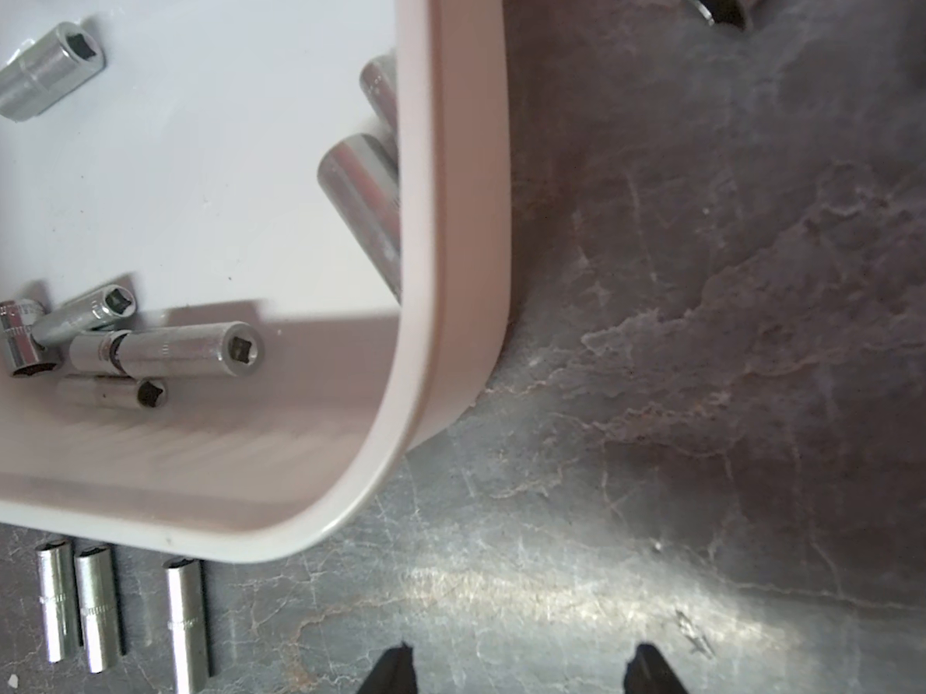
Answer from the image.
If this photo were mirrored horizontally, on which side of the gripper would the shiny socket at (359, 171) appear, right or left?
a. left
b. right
b
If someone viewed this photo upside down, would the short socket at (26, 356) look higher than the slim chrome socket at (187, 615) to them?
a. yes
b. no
b
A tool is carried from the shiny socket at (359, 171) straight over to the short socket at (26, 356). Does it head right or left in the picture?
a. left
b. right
a
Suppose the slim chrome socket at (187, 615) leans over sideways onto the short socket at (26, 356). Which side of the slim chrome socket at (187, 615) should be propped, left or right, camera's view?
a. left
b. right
a
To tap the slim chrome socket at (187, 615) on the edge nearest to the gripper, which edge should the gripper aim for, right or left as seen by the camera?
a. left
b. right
b
